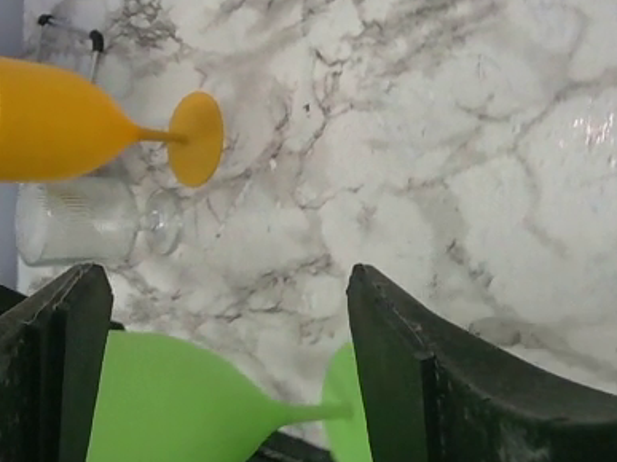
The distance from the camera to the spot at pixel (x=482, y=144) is 12.3 in.
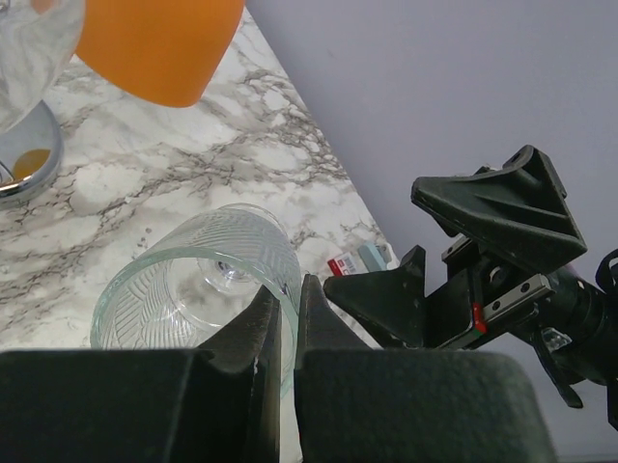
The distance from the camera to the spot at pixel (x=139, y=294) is 5.8 in.
